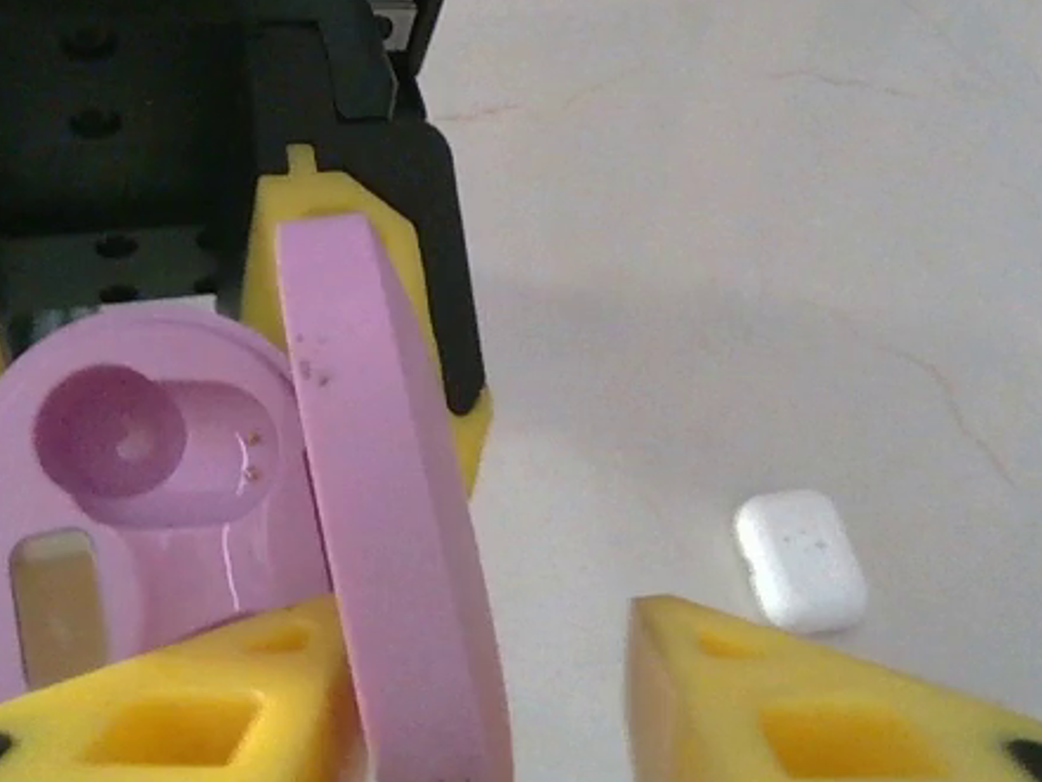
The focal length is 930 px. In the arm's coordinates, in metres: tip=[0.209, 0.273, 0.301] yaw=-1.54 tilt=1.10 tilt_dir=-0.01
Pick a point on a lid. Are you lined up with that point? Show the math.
Lid: at (405, 542)
Where the gripper would land if it went straight down: below the picture
Gap right in the picture ≈ -0.009 m
Gap up in the picture ≈ -0.004 m
Picture right, in the arm's axes = (cos(yaw), sin(yaw)) = (cos(-1.54), sin(-1.54)) = (0.031, -1.000)
Picture up, in the arm's axes = (-sin(yaw), cos(yaw)) = (1.000, 0.031)
Move = gap right × picture right + gap up × picture up = -0.009 × (0.031, -1.000) + (-0.004) × (1.000, 0.031) = (-0.004, 0.009) m
Target = tip + move = (0.209, 0.273) + (-0.004, 0.009) = (0.205, 0.282) m
Length of the move = √((-0.004)² + 0.009²) = 0.010 m
Lined up (within 0.02 m)? 0.010 < 0.02, so yes
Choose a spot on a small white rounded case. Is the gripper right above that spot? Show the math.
Small white rounded case: at (797, 558)
Where the gripper would land if it went straight down: below the picture
Gap right in the picture ≈ 0.143 m
Gap up in the picture ≈ 0.114 m
Picture right, in the arm's axes = (cos(yaw), sin(yaw)) = (cos(-1.54), sin(-1.54)) = (0.031, -1.000)
Picture up, in the arm's axes = (-sin(yaw), cos(yaw)) = (1.000, 0.031)
Move = gap right × picture right + gap up × picture up = 0.143 × (0.031, -1.000) + 0.114 × (1.000, 0.031) = (0.118, -0.139) m
Target = tip + move = (0.209, 0.273) + (0.118, -0.139) = (0.327, 0.134) m
Length of the move = √(0.118² + (-0.139)²) = 0.182 m
Lined up (within 0.02 m)? 0.182 ≥ 0.02, so no
